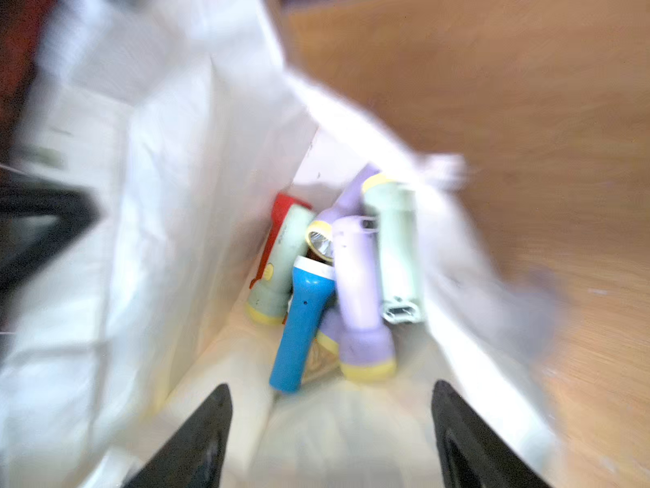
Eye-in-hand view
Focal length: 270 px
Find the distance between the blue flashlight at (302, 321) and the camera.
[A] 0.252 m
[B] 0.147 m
[A] 0.252 m
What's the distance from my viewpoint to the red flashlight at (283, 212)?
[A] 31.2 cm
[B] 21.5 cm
[A] 31.2 cm
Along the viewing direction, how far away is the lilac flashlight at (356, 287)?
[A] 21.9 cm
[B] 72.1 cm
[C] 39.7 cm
[A] 21.9 cm
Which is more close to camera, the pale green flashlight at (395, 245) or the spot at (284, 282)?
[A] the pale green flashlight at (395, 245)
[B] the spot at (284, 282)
[A] the pale green flashlight at (395, 245)
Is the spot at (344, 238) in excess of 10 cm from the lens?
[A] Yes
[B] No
[A] Yes
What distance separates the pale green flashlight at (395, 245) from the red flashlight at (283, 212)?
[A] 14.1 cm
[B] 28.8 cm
[A] 14.1 cm
